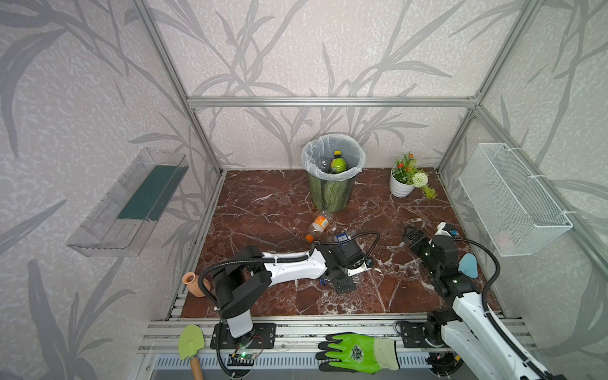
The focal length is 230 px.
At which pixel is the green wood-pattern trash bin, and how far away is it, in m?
(330, 197), 0.962 m
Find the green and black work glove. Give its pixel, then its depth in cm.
(351, 352), 70.9 cm
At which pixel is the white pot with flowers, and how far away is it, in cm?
(406, 175), 102.9 cm
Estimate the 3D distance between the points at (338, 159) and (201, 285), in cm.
71.5
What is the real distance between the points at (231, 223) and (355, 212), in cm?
55.6
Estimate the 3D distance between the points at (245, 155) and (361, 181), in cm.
60.8
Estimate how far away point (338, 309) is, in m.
0.80
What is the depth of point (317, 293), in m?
0.84
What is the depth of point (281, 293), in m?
0.84
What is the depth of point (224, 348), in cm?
73.5
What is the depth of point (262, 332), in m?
0.75
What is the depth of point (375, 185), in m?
1.17
